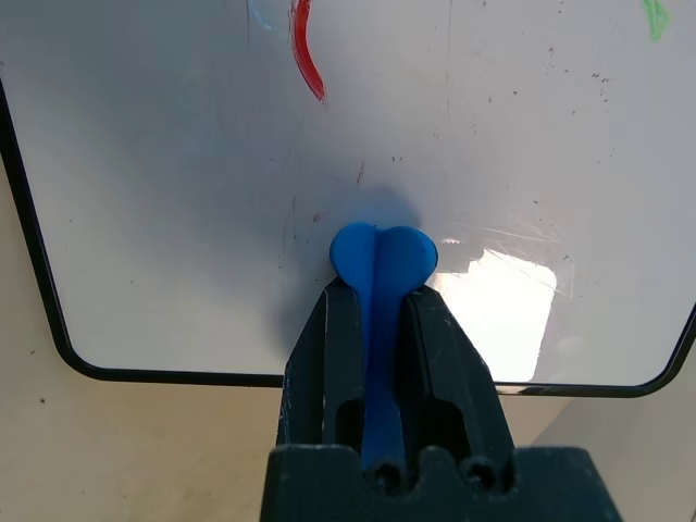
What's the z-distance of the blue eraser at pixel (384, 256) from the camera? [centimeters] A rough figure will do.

I'd estimate 11 cm.

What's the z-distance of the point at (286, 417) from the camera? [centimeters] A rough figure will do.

I'd estimate 8 cm.

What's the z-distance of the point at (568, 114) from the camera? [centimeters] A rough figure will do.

I'd estimate 12 cm.

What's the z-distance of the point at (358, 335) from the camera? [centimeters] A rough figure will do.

I'd estimate 9 cm.

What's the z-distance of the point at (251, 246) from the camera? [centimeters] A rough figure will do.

I'd estimate 14 cm.

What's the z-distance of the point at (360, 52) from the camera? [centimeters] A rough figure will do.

I'd estimate 12 cm.

